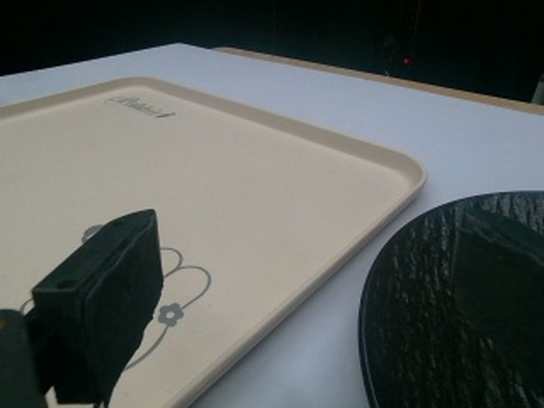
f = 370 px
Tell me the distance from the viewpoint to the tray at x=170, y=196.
approximately 23.9 centimeters
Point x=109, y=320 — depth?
approximately 6.8 centimeters
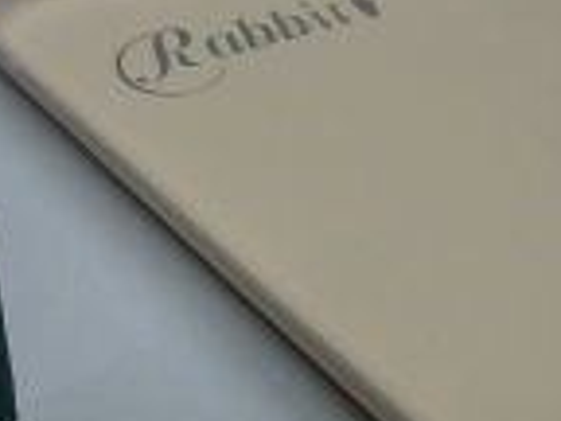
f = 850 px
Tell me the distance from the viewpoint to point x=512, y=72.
approximately 26.8 centimeters
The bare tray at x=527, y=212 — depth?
approximately 21.0 centimeters
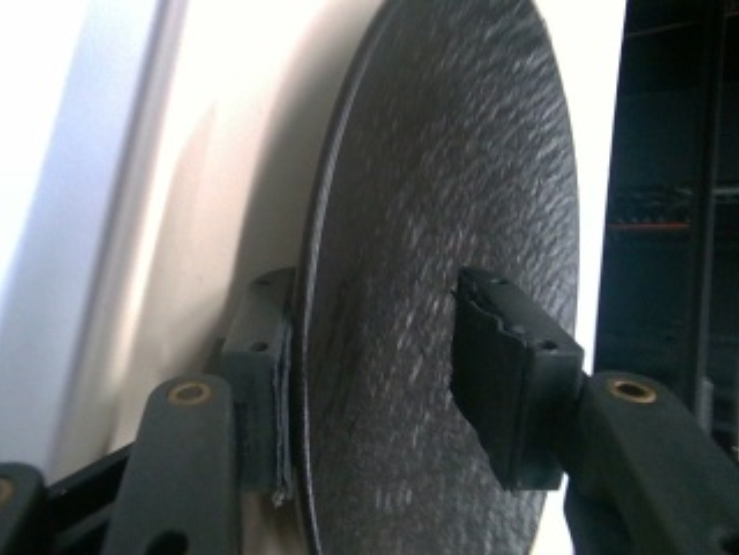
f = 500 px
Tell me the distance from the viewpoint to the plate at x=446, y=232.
approximately 14.6 centimeters
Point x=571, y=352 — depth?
approximately 6.9 centimeters
